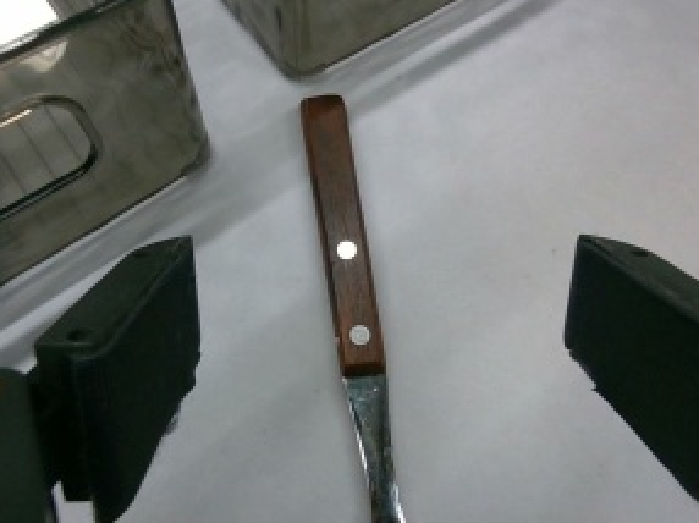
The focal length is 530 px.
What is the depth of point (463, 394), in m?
0.16
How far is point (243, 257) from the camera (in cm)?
17.2
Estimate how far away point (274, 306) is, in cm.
16.6
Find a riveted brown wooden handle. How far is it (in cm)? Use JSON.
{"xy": [326, 125], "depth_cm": 18.4}
